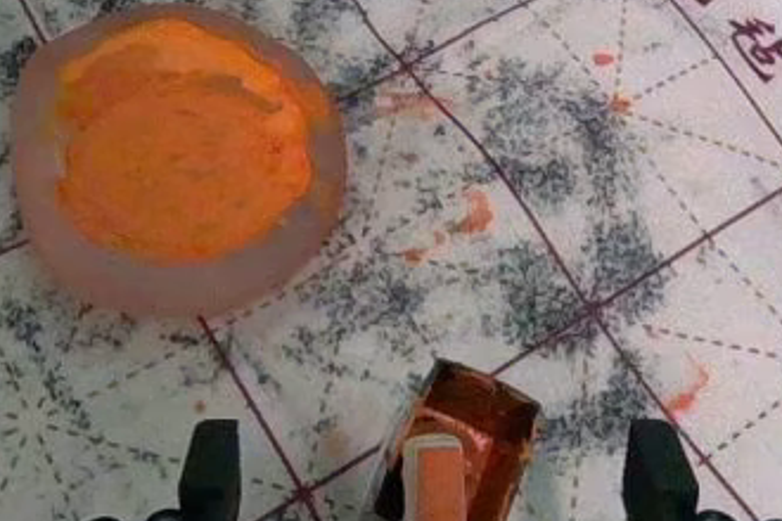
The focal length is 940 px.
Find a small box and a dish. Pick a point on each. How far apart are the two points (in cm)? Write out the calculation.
Small box: pixel (505, 415), depth ≈ 21.4 cm
Dish: pixel (171, 285), depth ≈ 24.7 cm
Gap in the image plane ≈ 8.8 cm
Depth gap = 24.7 - 21.4 = 3.3 cm
Total distance = √(gap in the image plane² + depth gap²) = √(8.8² + 3.3²) = 9.4 cm
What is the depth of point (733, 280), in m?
0.284
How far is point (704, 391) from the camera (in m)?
0.265
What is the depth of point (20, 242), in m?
0.259
